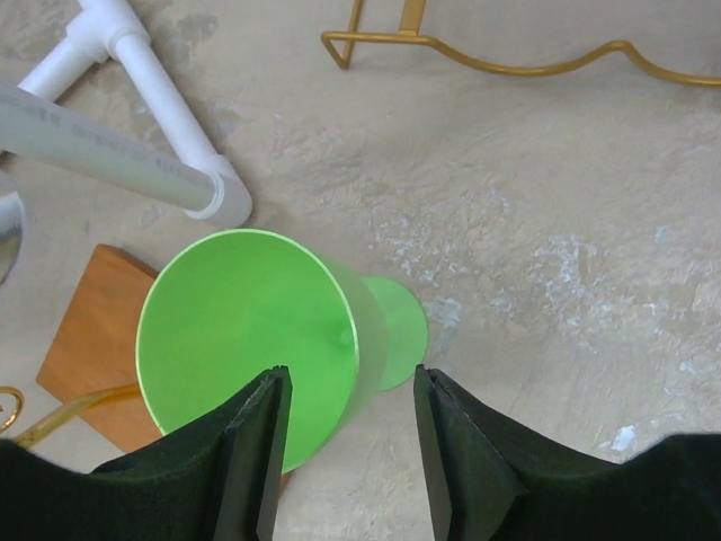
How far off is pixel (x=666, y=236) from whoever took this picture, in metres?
0.273 m
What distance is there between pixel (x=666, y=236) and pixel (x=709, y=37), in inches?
4.5 in
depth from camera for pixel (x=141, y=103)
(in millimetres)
389 mm
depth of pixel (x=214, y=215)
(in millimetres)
310 mm
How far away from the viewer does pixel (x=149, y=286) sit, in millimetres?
351 mm
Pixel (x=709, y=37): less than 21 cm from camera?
no
